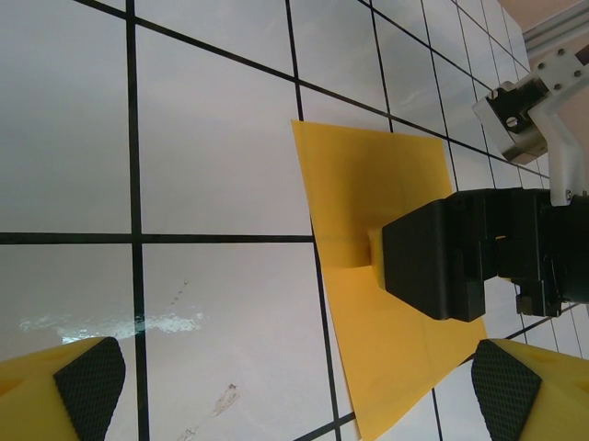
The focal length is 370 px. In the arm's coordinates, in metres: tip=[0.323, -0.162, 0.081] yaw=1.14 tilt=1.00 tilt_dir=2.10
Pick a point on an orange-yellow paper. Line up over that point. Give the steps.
Orange-yellow paper: at (366, 178)
Where the gripper would land: (176, 347)
Gap right in the picture ~ 0.126 m
Gap up in the picture ~ 0.110 m
Picture right, in the arm's axes = (cos(yaw), sin(yaw)) = (cos(1.14), sin(1.14)) = (0.418, 0.909)
Picture up, in the arm's axes = (-sin(yaw), cos(yaw)) = (-0.909, 0.418)
Move = gap right * picture right + gap up * picture up = 0.126 * (0.418, 0.909) + 0.110 * (-0.909, 0.418) = (-0.047, 0.161) m
Target = tip + move = (0.323, -0.162) + (-0.047, 0.161) = (0.276, -0.001) m
Length of the move = sqrt((-0.047)**2 + 0.161**2) = 0.168 m
Lined up before the move (within 0.02 m)? 0.168 >= 0.02, so no
